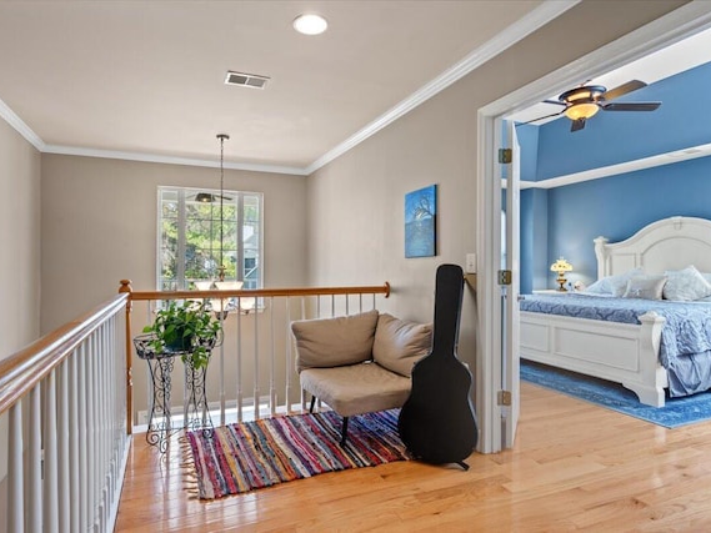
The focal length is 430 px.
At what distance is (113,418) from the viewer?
7.13ft

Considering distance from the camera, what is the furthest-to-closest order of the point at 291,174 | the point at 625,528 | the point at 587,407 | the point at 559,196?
the point at 559,196, the point at 291,174, the point at 587,407, the point at 625,528

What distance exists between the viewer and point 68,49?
252 cm

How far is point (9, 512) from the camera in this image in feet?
2.54

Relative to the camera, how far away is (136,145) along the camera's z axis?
4.60 metres

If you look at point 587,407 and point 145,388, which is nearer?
point 587,407

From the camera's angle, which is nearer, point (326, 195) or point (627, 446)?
point (627, 446)

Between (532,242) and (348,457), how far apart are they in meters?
6.01

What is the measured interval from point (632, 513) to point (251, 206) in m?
4.93

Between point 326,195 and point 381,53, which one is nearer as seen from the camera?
point 381,53

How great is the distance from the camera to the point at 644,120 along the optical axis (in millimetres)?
5450

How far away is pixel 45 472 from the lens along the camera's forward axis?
1000mm

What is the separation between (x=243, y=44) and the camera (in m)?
2.52

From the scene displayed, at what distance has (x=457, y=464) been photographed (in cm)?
250

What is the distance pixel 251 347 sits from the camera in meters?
5.54

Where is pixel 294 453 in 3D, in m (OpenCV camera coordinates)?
(-0.37, 1.14, 2.62)

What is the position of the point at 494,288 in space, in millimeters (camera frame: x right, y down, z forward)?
(840, 136, 2654)

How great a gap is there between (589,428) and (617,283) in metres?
3.28

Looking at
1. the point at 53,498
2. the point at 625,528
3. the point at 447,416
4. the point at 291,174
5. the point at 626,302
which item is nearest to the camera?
the point at 53,498

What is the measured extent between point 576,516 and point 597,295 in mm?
4357

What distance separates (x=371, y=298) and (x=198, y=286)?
1.63m

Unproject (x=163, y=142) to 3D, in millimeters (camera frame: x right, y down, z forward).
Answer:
(-2034, -1307, 4515)

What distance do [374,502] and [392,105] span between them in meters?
2.85
